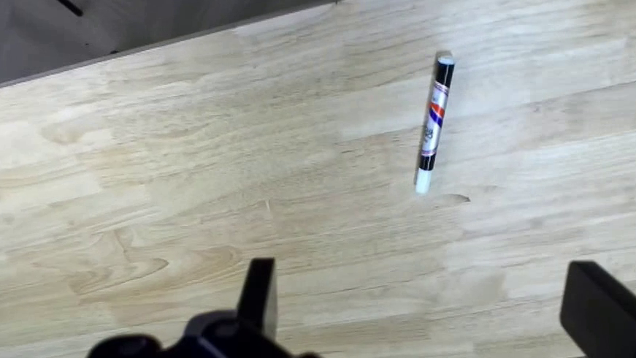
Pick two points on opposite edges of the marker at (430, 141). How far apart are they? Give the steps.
Actual size ~ 14.9 cm
Edges: (421, 194), (447, 54)
Size in the image = sqrt((447 - 421)**2 + (194 - 54)**2) = 142 px
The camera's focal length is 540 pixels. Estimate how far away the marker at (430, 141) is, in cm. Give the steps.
Depth = focal length * actual size / size in the image = 540 * 14.9 / 142 = 56.7 cm
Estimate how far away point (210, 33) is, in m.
0.52
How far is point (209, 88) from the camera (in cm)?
54.5
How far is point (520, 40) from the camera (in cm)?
50.1
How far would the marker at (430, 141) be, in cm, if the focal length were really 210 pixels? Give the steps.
Depth = focal length * actual size / size in the image = 210 * 14.9 / 142 = 22.0 cm
